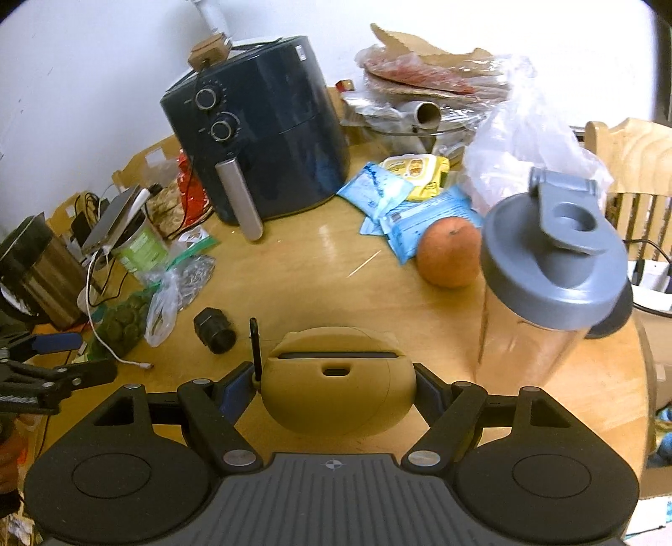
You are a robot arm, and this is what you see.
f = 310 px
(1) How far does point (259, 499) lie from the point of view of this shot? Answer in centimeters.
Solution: From the lens, point (259, 499) is about 4.3 cm away.
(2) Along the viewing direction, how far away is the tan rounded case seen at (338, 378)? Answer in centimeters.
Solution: The tan rounded case seen at (338, 378) is at a depth of 11.3 cm.
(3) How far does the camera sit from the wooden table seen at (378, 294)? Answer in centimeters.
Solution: Relative to the camera, the wooden table seen at (378, 294) sits at a depth of 37.1 cm.
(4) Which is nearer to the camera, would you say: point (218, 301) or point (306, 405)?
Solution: For point (218, 301) versus point (306, 405), closer to the camera is point (306, 405).
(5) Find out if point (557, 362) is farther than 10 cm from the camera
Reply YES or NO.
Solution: YES.
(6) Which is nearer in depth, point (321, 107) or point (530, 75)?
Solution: Looking at point (321, 107) and point (530, 75), the camera sits closer to point (530, 75).
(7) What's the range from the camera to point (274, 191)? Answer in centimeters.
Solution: From the lens, point (274, 191) is about 48.2 cm away.
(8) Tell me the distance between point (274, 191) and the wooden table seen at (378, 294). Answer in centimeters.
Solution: A string stretched from point (274, 191) to the wooden table seen at (378, 294) would measure 24.6 cm.
